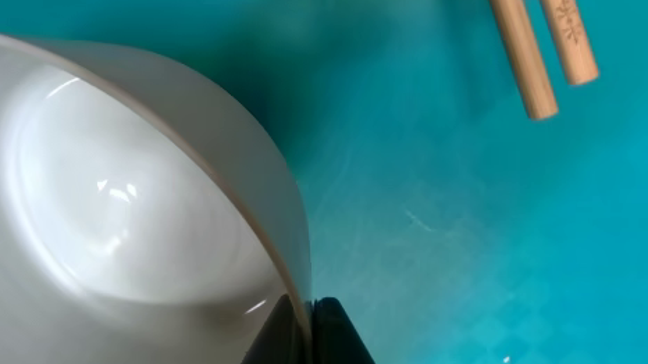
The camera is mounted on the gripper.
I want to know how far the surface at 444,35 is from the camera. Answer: 14.6 cm
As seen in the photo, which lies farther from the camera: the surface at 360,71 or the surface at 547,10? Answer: The surface at 360,71
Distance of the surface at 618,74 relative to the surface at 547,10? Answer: 5.6 cm
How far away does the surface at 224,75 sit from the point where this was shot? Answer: 15.5 cm
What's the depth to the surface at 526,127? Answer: 15.5 cm
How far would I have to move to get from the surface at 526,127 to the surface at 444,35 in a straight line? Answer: 4.3 cm
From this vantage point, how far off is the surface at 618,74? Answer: 14.7 cm
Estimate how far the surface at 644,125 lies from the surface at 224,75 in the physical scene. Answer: 14.3 cm
